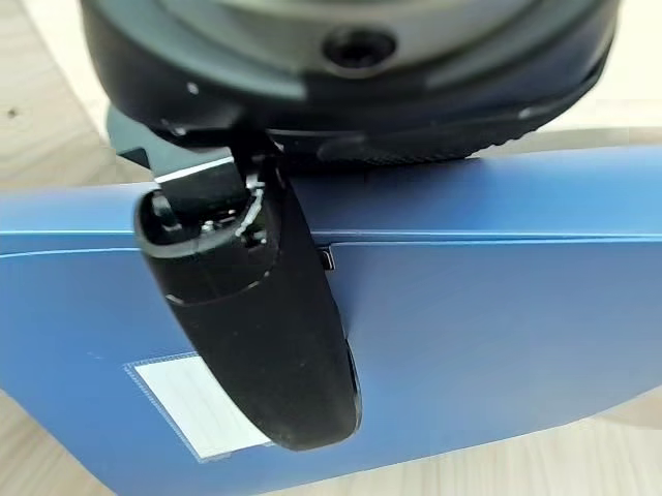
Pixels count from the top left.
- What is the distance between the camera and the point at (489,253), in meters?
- 0.085 m
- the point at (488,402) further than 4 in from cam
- yes
